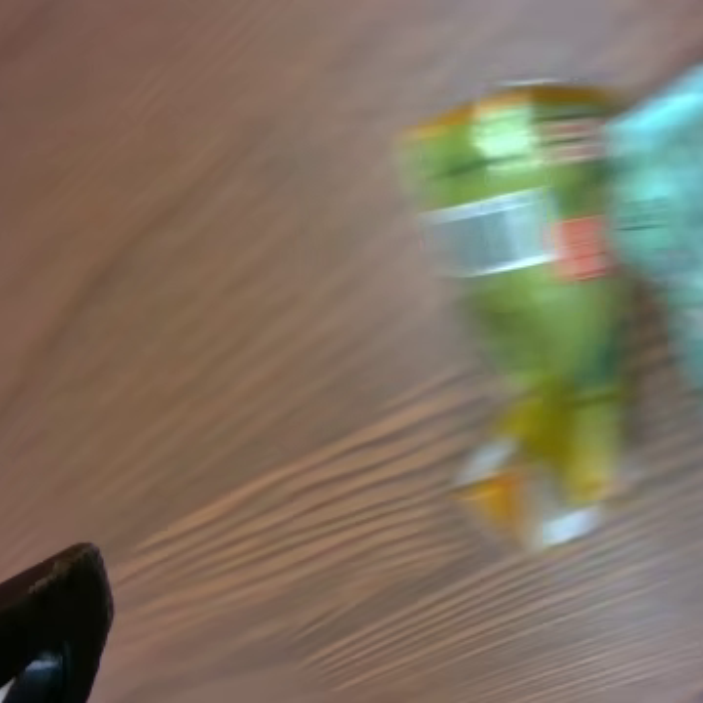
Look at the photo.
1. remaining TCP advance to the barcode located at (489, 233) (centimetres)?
In the pointing direction, the distance still to close between the jaws and the barcode located at (489, 233) is 9.6cm.
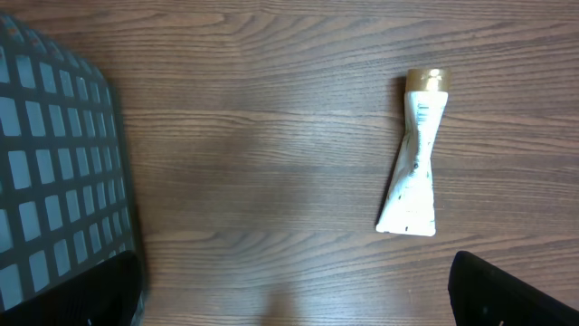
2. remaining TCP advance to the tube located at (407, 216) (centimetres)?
In the pointing direction, the distance still to close between the jaws and the tube located at (407, 216) is 23.6cm.
